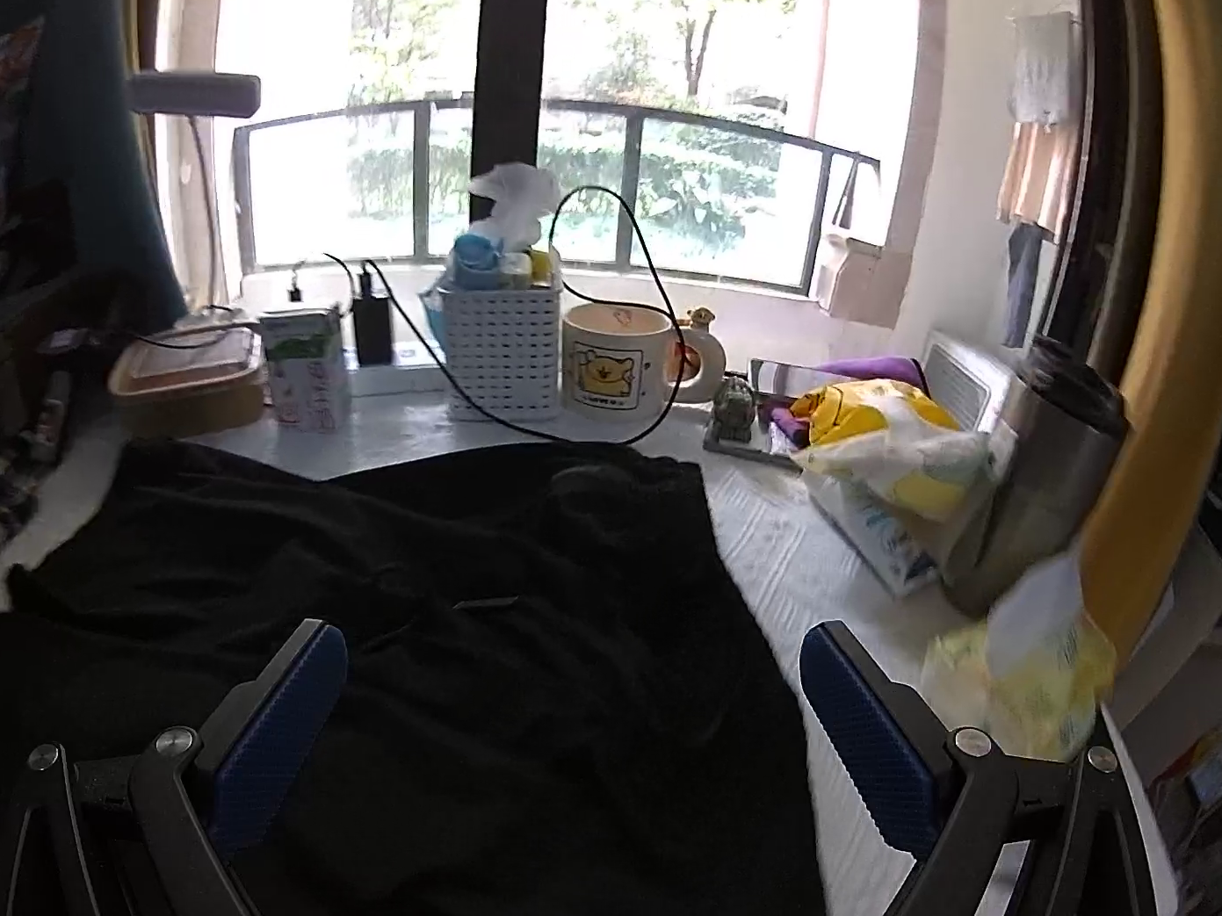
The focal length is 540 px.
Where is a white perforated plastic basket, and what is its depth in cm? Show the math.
Position in the image: (499, 335)
Edges: (445, 354), (558, 354)
Apparent size = 558 - 445 = 113 px
True size ~ 9.0 cm
Depth = focal length * true size / apparent size = 540 * 9.0 / 113 = 43.0 cm
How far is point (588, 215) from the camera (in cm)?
185.3
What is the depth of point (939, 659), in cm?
20.6
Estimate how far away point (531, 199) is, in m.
0.451
